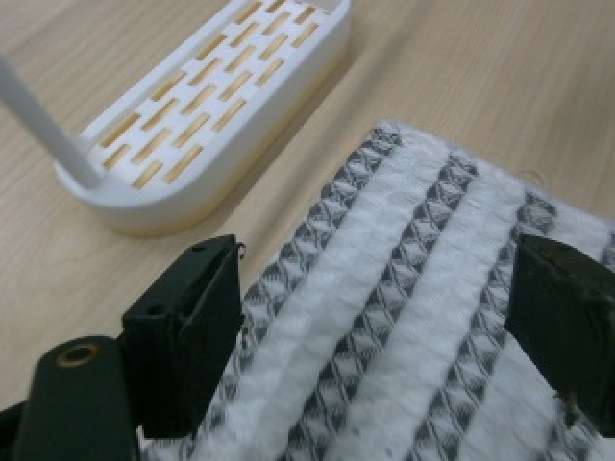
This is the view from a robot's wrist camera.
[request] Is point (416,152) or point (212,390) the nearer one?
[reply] point (212,390)
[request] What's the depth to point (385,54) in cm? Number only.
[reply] 21.8
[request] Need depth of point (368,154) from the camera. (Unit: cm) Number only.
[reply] 18.7
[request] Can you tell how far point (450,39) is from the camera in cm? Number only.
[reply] 22.1
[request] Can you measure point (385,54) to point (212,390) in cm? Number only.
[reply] 19.4
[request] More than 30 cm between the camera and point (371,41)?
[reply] no
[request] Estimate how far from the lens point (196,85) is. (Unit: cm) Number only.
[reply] 19.8
